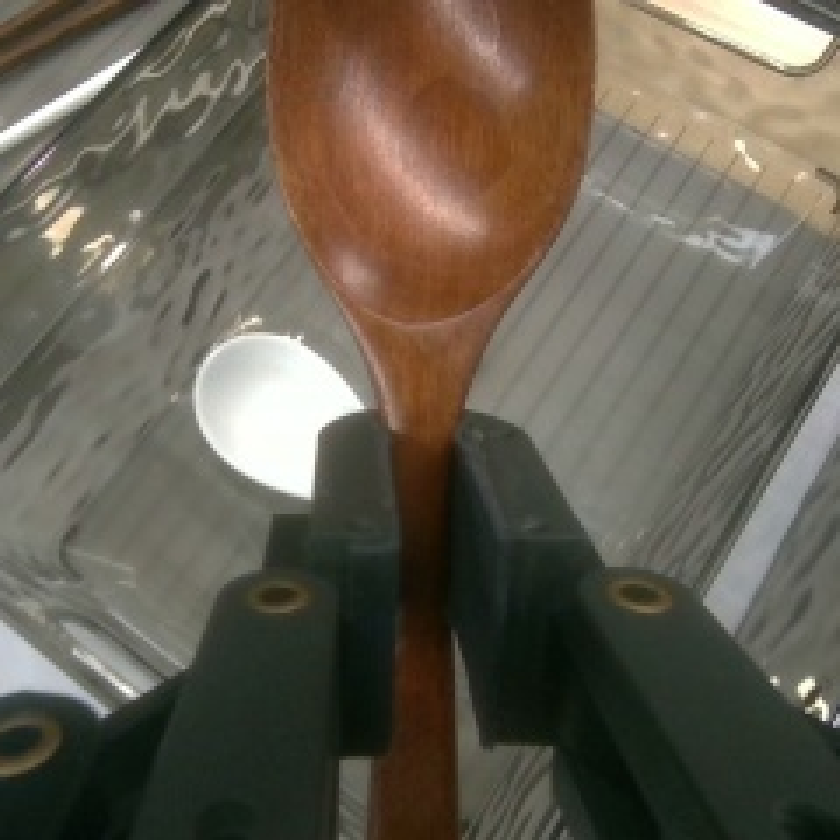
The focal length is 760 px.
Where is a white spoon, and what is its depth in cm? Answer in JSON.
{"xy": [257, 414], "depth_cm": 22.9}
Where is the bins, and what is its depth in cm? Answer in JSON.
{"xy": [729, 264], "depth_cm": 25.3}
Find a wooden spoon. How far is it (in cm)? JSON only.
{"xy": [425, 173], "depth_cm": 7.7}
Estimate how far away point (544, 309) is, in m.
0.252
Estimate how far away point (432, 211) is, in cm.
7.8
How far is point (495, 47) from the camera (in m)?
0.075
